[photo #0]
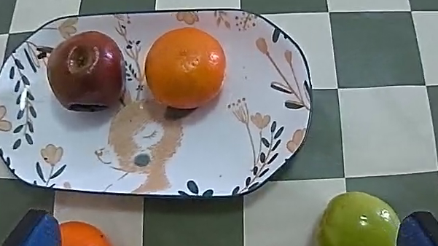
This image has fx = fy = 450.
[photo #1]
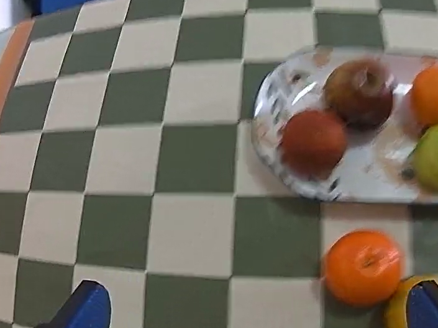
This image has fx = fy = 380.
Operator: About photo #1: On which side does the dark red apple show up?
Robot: right
